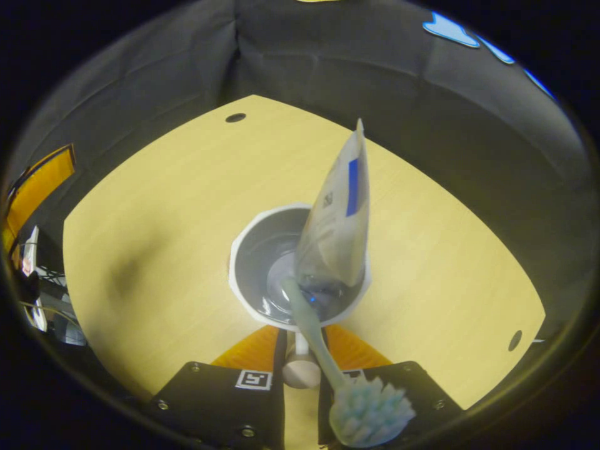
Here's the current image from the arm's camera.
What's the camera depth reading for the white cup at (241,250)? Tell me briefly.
Depth: 4.3 in.

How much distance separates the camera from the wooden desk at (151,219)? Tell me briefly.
Somewhere near 9.7 in.

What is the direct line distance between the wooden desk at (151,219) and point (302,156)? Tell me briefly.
That's roughly 10.5 in.

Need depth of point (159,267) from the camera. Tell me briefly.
It's 8.1 in away.

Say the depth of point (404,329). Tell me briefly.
7.0 in from the camera.

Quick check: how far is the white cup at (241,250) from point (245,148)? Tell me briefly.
roughly 11.1 in

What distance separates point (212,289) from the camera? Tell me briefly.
Somewhere near 7.8 in.

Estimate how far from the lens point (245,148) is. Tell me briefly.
Close to 12.8 in.

